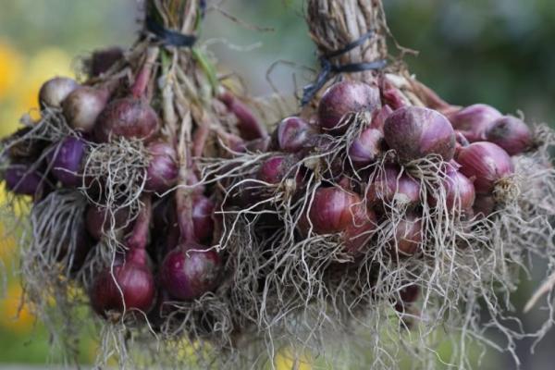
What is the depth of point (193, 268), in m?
1.286
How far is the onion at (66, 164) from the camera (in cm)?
131.1
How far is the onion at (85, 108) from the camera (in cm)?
131.8
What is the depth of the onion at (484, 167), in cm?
126.9
